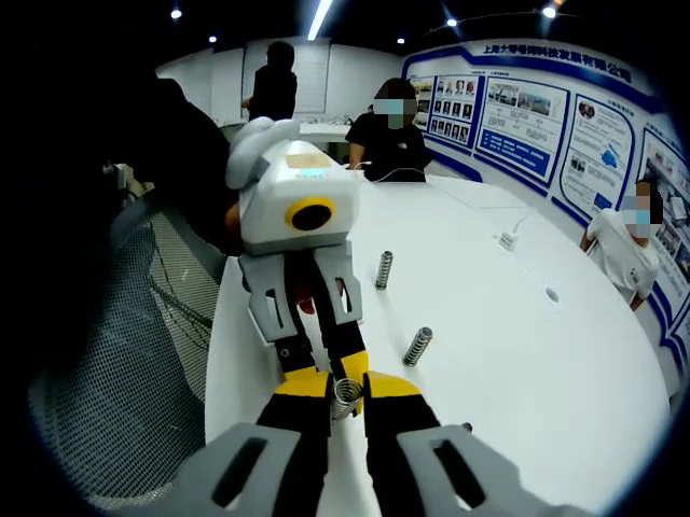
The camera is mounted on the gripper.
depth separation the spot at column 430, row 401 to the spot at column 522, row 196 (centimeters) = 159
the spot at column 237, row 405 depth (from camera) (centimeters) = 17
3D distance between the spot at column 237, row 405 and the spot at column 454, row 138 (centimeters) = 350
